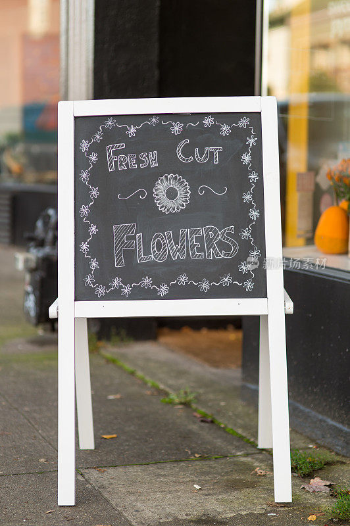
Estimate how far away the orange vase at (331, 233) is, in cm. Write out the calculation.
Opposite edges: (331, 206), (331, 254)
True span ≈ 32.8 cm
Span in the image = 254 - 206 = 48 px
Focal length ≈ 730 px
Depth = focal length · true span / span in the image = 730 · 32.8 / 48 = 498.8 cm
